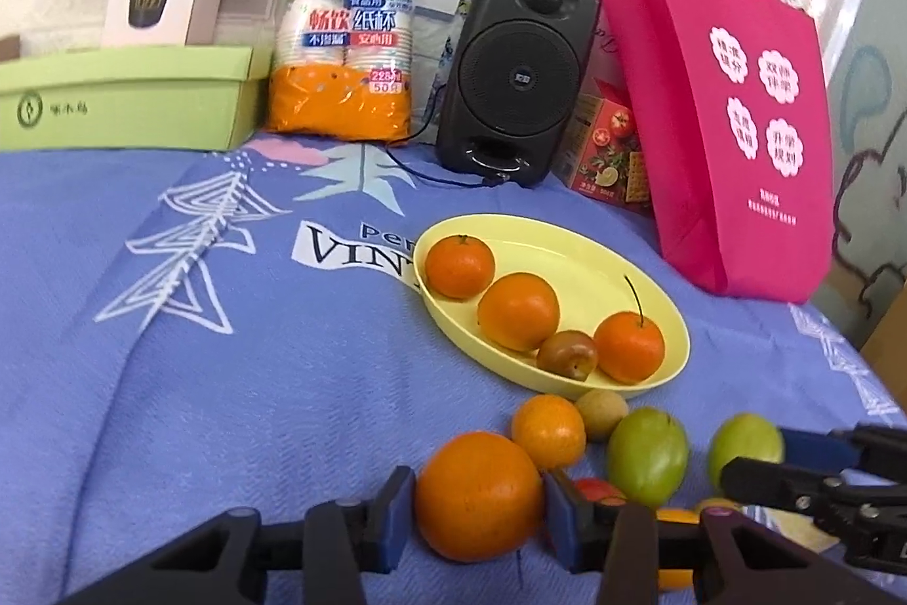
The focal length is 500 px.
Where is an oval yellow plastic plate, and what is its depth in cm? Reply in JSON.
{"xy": [583, 270], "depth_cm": 38.6}
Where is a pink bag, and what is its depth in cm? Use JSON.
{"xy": [725, 81], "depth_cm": 44.5}
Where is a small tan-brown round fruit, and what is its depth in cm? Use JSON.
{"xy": [601, 406], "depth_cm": 23.6}
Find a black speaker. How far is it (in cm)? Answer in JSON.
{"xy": [521, 54], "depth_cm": 41.5}
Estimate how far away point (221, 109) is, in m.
0.347
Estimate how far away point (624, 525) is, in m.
0.089
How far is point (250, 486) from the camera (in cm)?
16.1
